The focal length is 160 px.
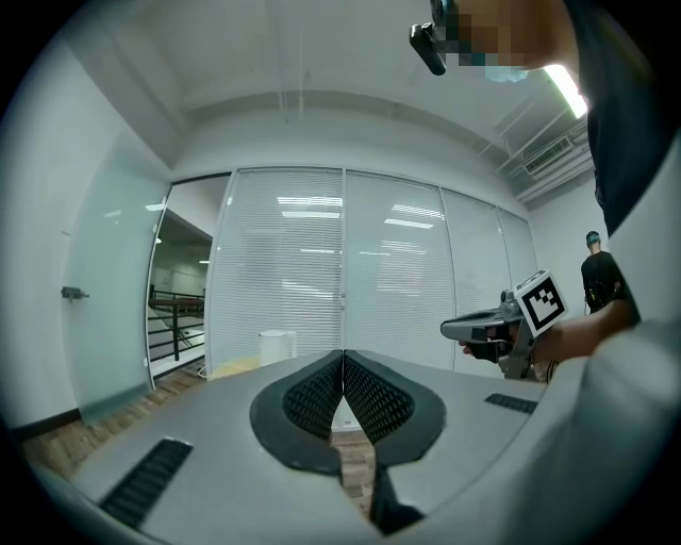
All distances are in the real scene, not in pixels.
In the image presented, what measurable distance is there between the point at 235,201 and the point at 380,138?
1.862 metres

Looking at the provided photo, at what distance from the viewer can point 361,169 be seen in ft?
5.037

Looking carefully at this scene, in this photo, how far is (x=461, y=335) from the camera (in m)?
0.209

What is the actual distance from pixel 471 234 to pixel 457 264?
0.535m

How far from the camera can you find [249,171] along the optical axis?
4.659ft

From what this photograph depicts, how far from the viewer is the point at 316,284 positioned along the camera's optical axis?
1325mm

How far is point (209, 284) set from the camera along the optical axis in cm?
116.7

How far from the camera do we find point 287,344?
33.30 inches

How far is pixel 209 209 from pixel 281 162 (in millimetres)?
1608

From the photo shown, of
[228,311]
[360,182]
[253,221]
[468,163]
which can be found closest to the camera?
[228,311]

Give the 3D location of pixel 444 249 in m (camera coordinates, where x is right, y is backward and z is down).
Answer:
(1.093, -1.544, -0.237)

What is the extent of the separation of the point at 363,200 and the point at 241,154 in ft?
4.957

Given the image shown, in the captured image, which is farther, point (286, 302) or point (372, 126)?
point (372, 126)

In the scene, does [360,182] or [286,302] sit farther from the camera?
[360,182]

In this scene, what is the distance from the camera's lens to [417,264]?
147.0cm

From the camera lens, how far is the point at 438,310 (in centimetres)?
142.2

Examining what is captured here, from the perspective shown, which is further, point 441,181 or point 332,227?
point 441,181

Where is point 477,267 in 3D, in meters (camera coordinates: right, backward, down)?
(1.605, -1.580, -0.047)

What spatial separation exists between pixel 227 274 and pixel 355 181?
1531 millimetres

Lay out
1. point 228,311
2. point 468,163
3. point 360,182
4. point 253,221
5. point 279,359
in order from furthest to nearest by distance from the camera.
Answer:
point 468,163, point 360,182, point 253,221, point 228,311, point 279,359

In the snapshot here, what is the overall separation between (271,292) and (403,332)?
1203 millimetres

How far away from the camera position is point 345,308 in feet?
4.312

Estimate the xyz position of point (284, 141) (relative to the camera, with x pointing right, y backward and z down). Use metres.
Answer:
(-0.670, -1.503, -1.523)
